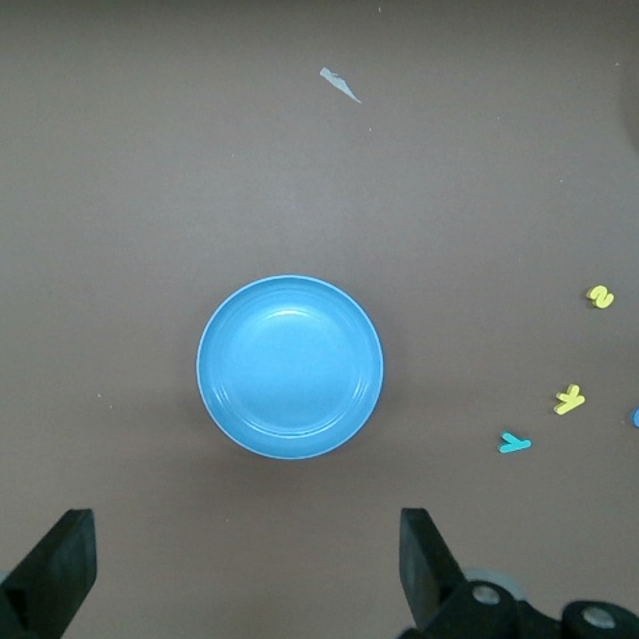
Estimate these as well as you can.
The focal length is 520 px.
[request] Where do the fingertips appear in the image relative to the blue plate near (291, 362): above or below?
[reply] below
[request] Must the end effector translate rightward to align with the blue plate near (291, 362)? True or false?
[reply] true
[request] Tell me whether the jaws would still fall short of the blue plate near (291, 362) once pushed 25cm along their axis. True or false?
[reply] true
